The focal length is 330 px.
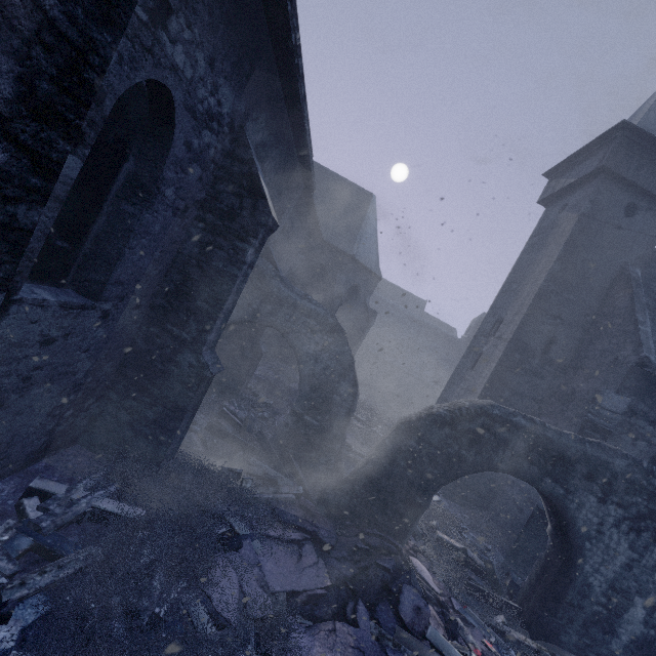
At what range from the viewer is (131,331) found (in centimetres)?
540

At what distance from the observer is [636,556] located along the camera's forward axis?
248 inches

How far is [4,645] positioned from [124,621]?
90cm

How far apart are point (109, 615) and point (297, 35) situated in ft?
23.8

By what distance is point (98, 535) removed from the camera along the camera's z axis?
13.5 ft

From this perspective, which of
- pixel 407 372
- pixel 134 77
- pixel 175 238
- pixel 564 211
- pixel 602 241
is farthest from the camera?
pixel 407 372

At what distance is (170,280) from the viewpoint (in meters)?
5.46

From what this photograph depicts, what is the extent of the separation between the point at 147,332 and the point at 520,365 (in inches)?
496

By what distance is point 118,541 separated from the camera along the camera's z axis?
4.08 metres

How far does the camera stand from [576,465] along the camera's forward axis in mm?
6402

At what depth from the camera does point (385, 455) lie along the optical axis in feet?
22.3

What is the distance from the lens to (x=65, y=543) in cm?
383

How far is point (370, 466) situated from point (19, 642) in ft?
17.6

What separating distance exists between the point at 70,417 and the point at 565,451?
8765 millimetres

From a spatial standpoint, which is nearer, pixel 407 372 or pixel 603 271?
pixel 603 271

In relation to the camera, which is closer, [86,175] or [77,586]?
[77,586]

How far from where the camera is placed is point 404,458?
22.2ft

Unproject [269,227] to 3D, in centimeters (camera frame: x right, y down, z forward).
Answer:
(-101, -173, 561)

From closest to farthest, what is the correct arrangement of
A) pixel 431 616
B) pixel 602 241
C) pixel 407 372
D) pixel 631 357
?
pixel 431 616 → pixel 631 357 → pixel 602 241 → pixel 407 372

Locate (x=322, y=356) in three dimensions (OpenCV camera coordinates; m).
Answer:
(-0.14, 0.69, 8.08)

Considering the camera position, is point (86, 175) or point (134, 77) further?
point (86, 175)

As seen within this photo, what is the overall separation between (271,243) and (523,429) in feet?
26.4

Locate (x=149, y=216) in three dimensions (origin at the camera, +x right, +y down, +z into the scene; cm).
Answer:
(-240, -149, 440)
